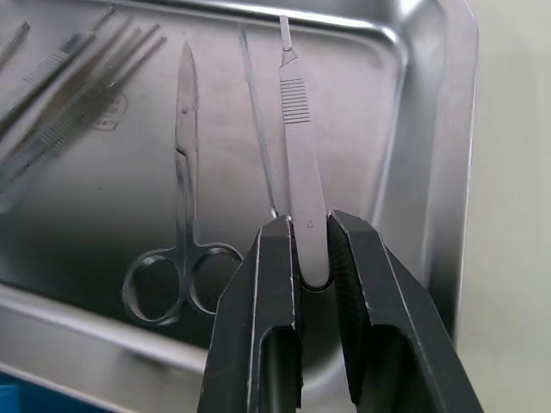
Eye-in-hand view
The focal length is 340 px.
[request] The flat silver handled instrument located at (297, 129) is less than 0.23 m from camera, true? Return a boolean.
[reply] true
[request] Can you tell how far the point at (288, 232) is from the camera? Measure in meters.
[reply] 0.083 m
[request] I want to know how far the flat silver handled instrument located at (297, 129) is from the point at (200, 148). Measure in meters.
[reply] 0.049 m
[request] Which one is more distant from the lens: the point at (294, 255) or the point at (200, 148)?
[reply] the point at (200, 148)
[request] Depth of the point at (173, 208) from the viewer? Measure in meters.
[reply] 0.131 m
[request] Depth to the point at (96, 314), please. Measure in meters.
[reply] 0.112 m
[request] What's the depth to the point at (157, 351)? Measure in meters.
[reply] 0.107 m
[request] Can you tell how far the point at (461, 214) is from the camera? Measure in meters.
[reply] 0.095 m
